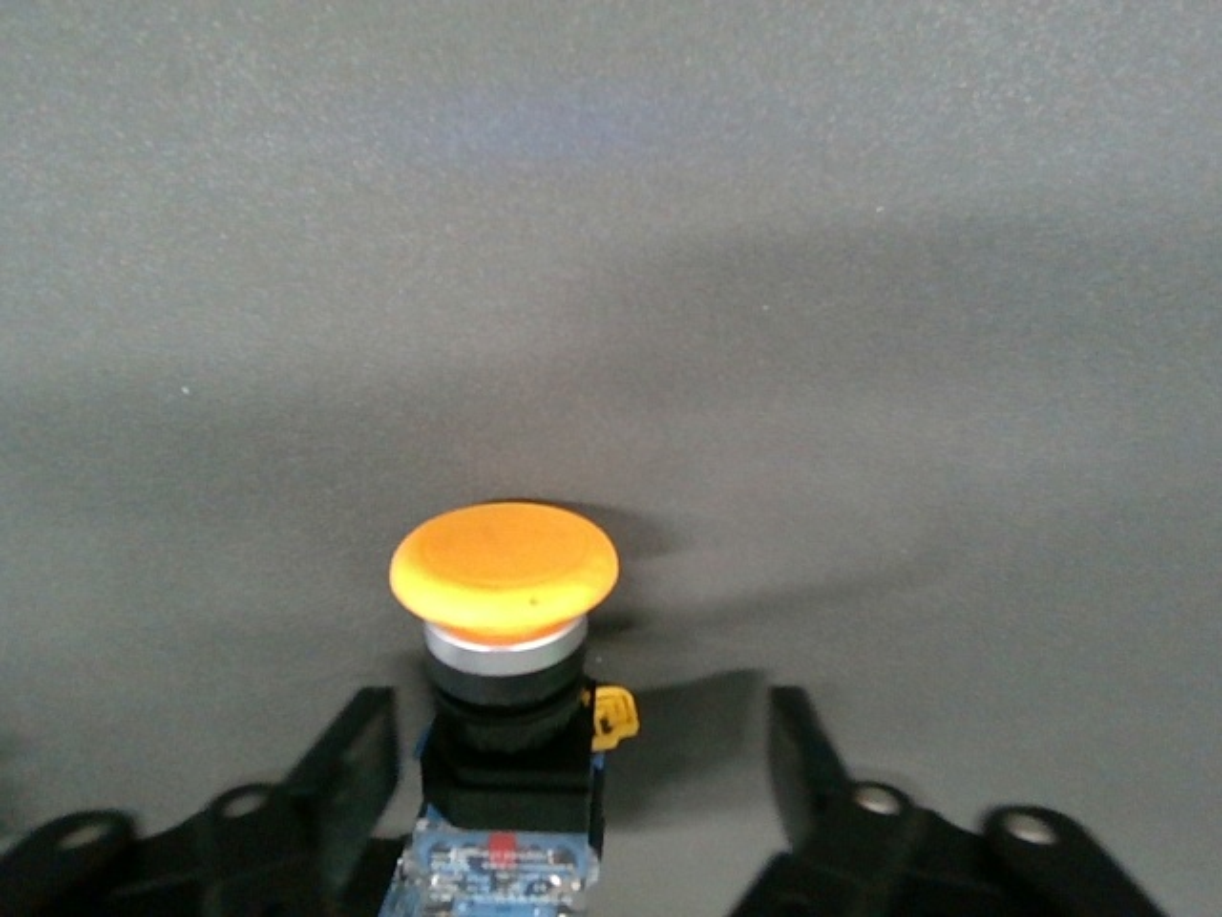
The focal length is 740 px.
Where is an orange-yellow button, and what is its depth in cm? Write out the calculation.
Location: (489, 572)
Opposite edges: (390, 573), (617, 573)
Size in the image = 617 - 390 = 227 px
True size ≈ 4.0 cm
Distance from the camera = focal length · true size / size in the image = 740 · 4.0 / 227 = 13.0 cm
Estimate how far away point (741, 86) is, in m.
0.126
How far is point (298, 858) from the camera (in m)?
0.090
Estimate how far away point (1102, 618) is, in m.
0.158
